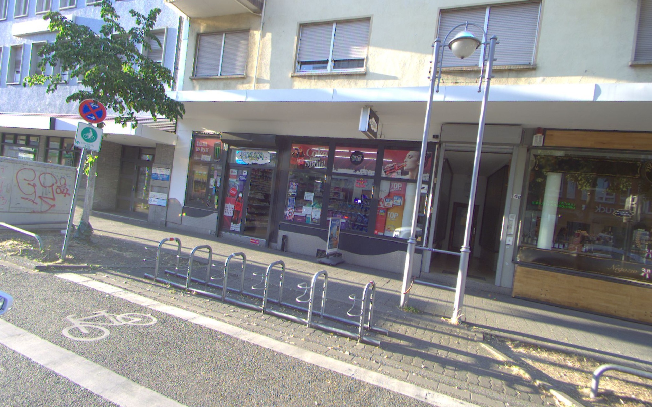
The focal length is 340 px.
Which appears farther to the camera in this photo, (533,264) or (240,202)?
(240,202)

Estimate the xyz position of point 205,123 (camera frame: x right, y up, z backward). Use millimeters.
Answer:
(-4044, 2856, -11126)

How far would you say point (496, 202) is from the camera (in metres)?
10.6

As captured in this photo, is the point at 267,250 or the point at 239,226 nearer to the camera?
the point at 267,250

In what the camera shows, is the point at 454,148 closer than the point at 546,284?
No

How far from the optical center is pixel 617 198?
14546 millimetres

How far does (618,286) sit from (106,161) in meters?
16.5

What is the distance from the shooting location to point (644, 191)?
45.2 ft

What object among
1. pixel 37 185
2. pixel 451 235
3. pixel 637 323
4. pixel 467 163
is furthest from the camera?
pixel 451 235

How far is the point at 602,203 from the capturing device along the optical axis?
48.7 ft

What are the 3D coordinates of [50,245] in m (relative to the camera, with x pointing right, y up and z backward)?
(-5.40, -0.62, -6.54)

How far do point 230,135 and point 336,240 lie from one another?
180 inches

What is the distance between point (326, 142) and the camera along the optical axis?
30.4 ft

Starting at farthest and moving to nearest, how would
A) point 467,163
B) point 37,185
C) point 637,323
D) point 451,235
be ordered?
point 451,235 → point 467,163 → point 37,185 → point 637,323

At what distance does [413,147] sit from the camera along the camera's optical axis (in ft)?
27.5

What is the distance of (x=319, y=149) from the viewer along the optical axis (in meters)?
9.42

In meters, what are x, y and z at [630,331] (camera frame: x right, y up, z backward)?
(5.45, -2.05, -6.02)

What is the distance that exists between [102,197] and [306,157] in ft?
30.6

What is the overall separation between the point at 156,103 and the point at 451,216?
1087cm

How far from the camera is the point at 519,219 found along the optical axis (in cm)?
755

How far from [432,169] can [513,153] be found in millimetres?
1766

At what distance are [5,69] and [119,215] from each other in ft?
34.0

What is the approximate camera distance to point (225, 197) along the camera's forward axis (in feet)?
35.2
